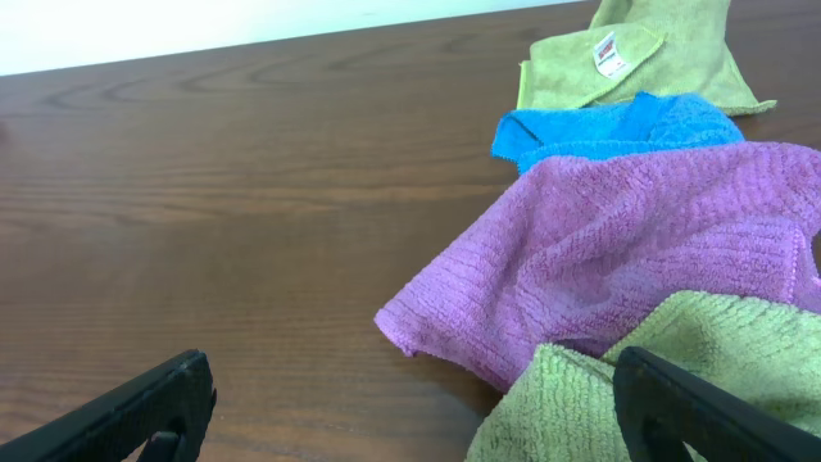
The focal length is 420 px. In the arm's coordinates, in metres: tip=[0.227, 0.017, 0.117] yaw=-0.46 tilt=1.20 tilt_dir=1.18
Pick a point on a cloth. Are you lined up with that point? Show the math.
Cloth: at (629, 64)
Going straight down, the gripper lands: below the picture
Offset right in the picture ≈ 0.167 m
Offset up in the picture ≈ 0.293 m
Picture right, in the arm's axes = (cos(yaw), sin(yaw)) = (cos(-0.46), sin(-0.46)) = (0.896, -0.444)
Picture up, in the arm's axes = (-sin(yaw), cos(yaw)) = (0.444, 0.896)
Move = offset right × picture right + offset up × picture up = 0.167 × (0.896, -0.444) + 0.293 × (0.444, 0.896) = (0.280, 0.188) m
Target = tip + move = (0.227, 0.017) + (0.280, 0.188) = (0.507, 0.205) m
Distance to move = √(0.280² + 0.188²) = 0.337 m
Lined up (within 0.02 m)? 0.337 ≥ 0.02, so no
